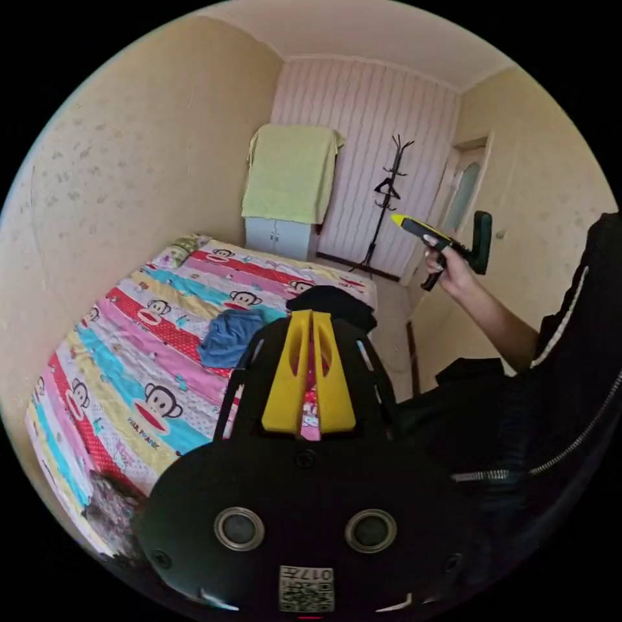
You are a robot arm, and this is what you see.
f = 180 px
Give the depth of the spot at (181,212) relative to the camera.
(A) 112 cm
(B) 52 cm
A
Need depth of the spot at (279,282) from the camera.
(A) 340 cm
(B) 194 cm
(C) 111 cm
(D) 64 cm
C
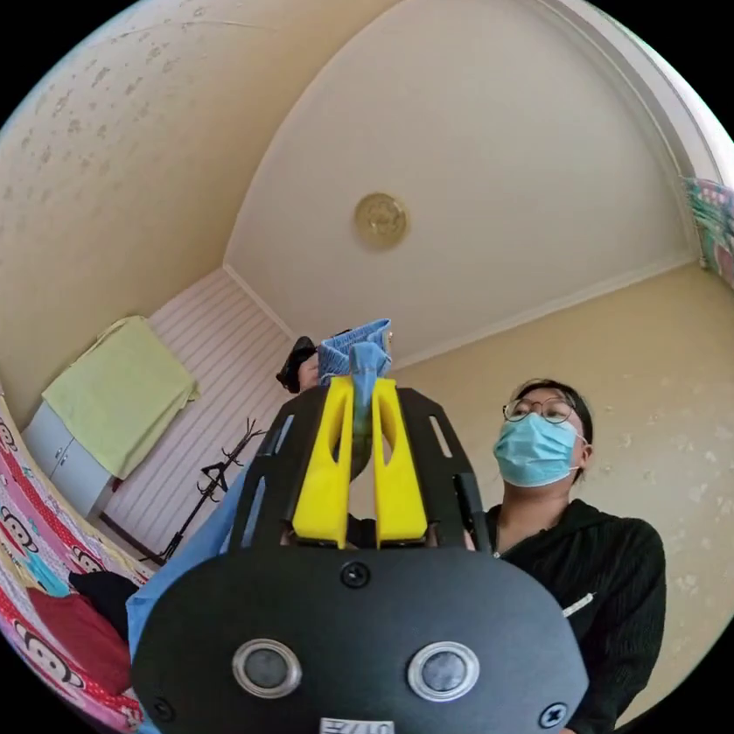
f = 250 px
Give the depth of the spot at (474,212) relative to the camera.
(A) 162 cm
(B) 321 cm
A
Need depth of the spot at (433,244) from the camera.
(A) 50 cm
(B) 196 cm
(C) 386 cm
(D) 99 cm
B
